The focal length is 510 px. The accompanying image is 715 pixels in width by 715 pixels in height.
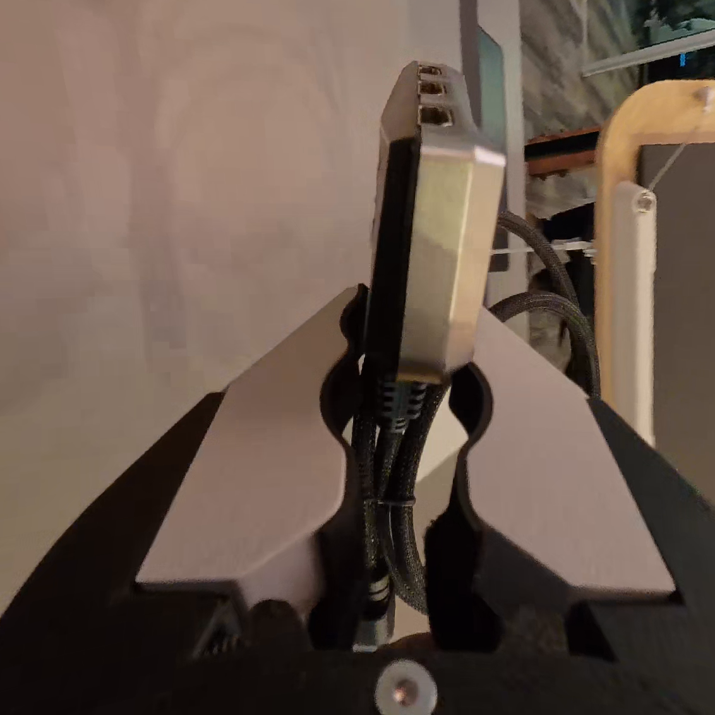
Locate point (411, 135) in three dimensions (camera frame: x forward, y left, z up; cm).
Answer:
(7.8, -0.9, 3.5)

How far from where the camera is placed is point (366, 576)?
0.386 feet

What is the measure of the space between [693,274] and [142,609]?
364mm

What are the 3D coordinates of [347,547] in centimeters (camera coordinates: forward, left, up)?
(7.7, 0.1, -2.8)

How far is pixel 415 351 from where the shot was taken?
3.47 inches

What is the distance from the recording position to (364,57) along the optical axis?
0.36 metres

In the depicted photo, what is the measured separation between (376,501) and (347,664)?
66 millimetres

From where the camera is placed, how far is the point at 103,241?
221mm

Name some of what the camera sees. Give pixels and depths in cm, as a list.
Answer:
- switch (430, 237): 7.7 cm

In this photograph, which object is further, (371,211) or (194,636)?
(371,211)

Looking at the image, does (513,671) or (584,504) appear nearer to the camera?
(513,671)

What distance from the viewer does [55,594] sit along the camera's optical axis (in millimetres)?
66

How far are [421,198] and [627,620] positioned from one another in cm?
6.2

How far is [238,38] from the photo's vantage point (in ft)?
0.89

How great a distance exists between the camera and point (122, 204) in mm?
226

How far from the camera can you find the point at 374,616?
0.14 m

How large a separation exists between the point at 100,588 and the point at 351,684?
3.4 cm
